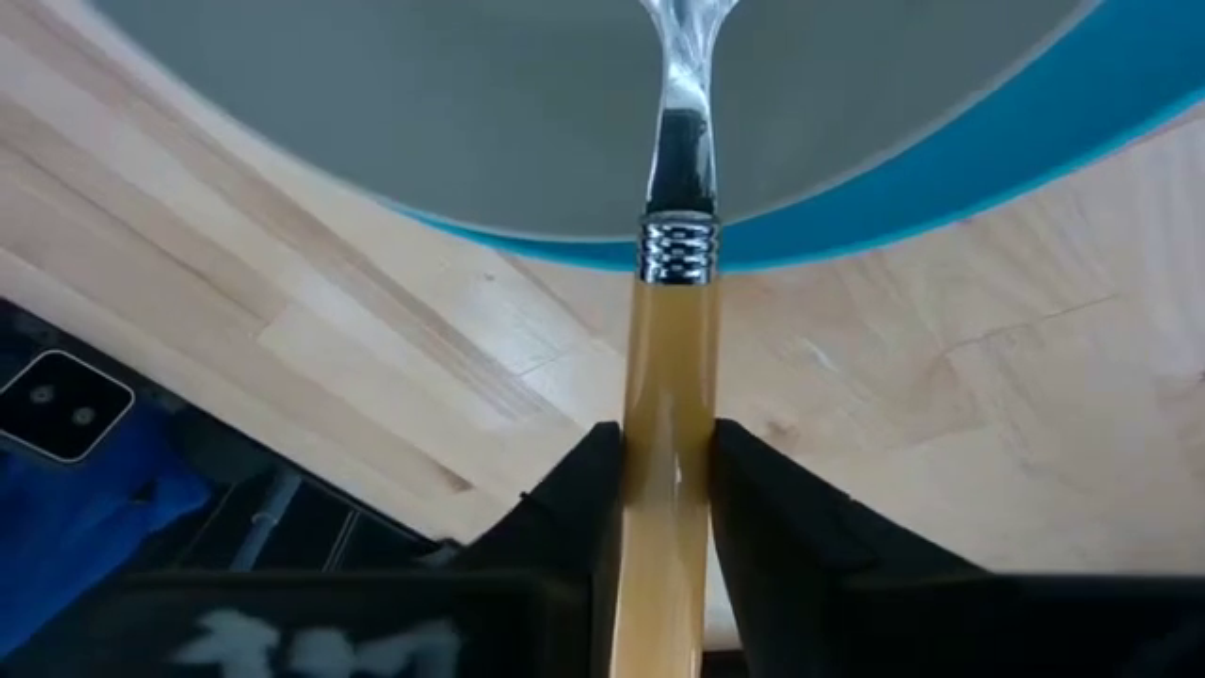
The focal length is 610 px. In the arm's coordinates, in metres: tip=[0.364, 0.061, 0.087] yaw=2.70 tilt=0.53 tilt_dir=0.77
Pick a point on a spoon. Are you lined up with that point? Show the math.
Spoon: at (674, 294)
Spot straight below the gripper: (664, 445)
Offset right in the image ≈ -0.002 m
Offset up in the image ≈ 0.029 m
Image right, in the arm's axes = (cos(yaw), sin(yaw)) = (cos(2.70), sin(2.70)) = (-0.904, 0.427)
Image up, in the arm's axes = (-sin(yaw), cos(yaw)) = (-0.427, -0.904)
Move = offset right × image right + offset up × image up = -0.002 × (-0.904, 0.427) + 0.029 × (-0.427, -0.904) = (-0.011, -0.027) m
New position = tip + move = (0.364, 0.061) + (-0.011, -0.027) = (0.353, 0.034) m
Length of the move = √((-0.011)² + (-0.027)²) = 0.029 m
Lined up (within 0.02 m)? 0.029 ≥ 0.02, so no
